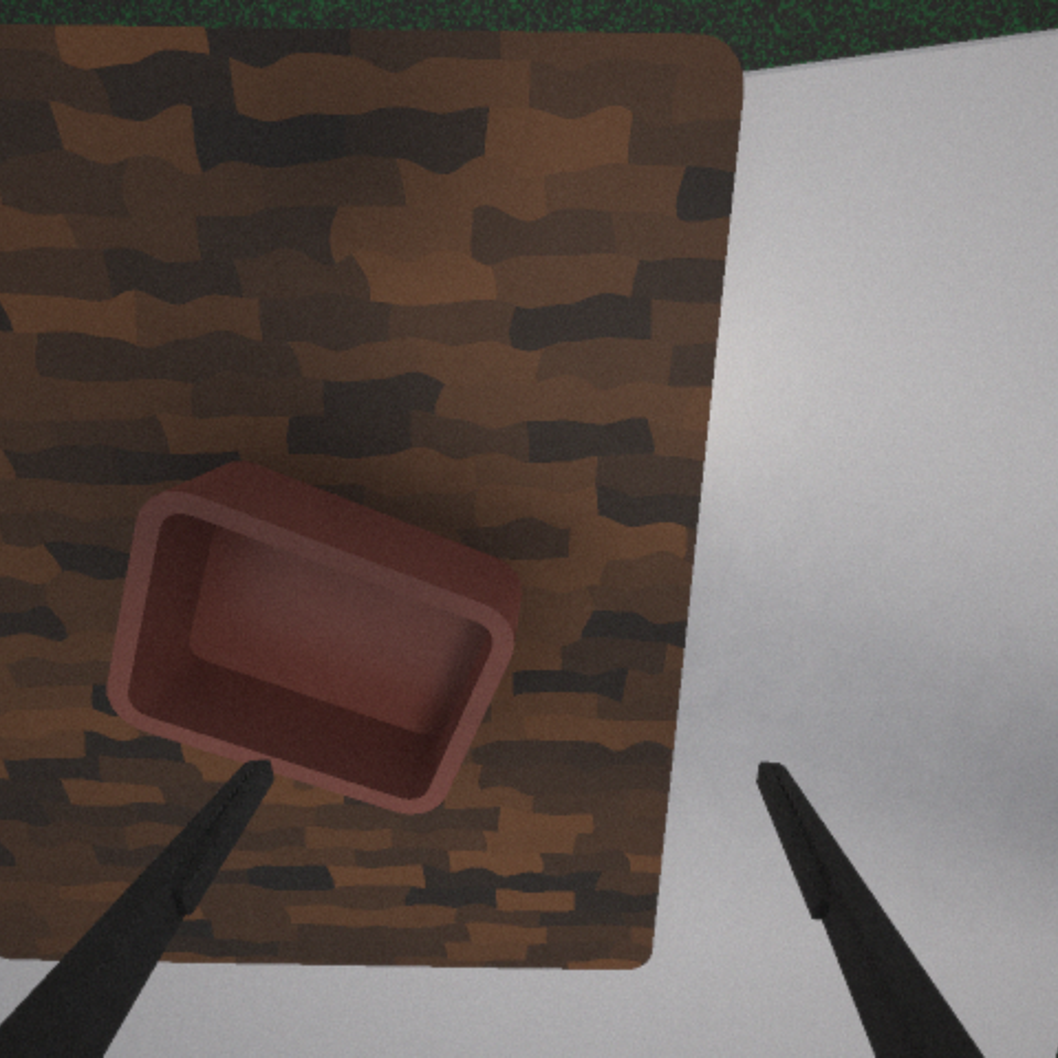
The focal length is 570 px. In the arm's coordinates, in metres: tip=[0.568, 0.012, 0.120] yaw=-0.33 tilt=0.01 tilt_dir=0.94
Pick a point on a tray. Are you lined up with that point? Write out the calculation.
Tray: pixel (309, 635)
Spot straight below the gripper: (537, 544)
Gap right in the picture ≈ -0.097 m
Gap up in the picture ≈ -0.041 m
Picture right, in the arm's axes = (cos(yaw), sin(yaw)) = (cos(-0.33), sin(-0.33)) = (0.946, -0.324)
Picture up, in the arm's axes = (-sin(yaw), cos(yaw)) = (0.324, 0.946)
Move = gap right · picture right + gap up · picture up = -0.097 · (0.946, -0.324) + (-0.041) · (0.324, 0.946) = (-0.105, -0.007) m
New position = tip + move = (0.568, 0.012) + (-0.105, -0.007) = (0.463, 0.005) m
Length of the move = √((-0.105)² + (-0.007)²) = 0.105 m
Lined up (within 0.02 m)? 0.105 ≥ 0.02, so no
